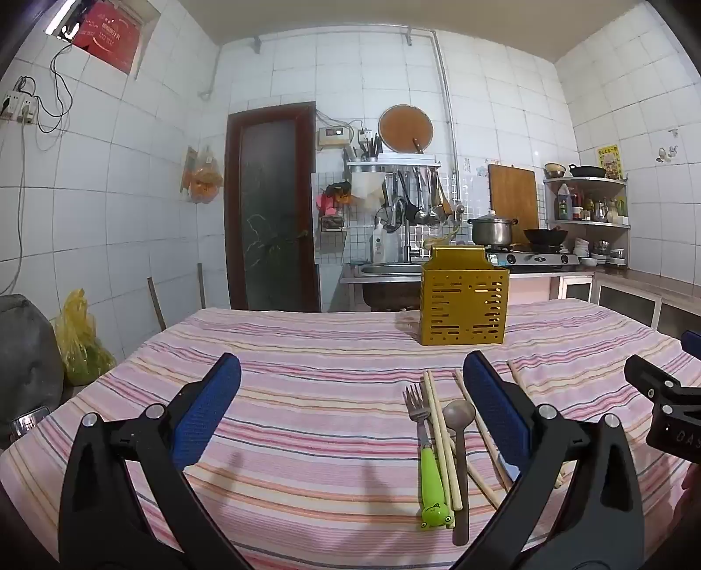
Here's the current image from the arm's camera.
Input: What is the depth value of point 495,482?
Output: About 0.145 metres from the camera.
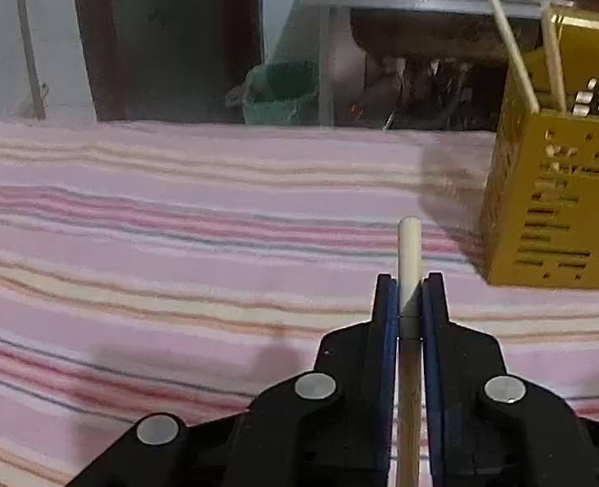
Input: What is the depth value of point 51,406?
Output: About 0.253 metres from the camera.
